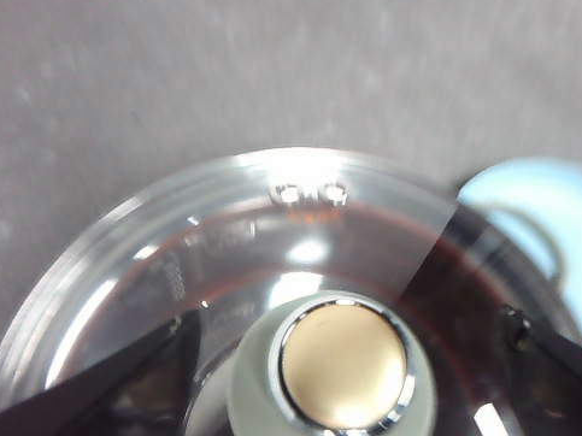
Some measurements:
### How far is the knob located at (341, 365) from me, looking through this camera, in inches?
roughly 6.6 in

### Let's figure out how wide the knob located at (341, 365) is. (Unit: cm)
roughly 3.9 cm

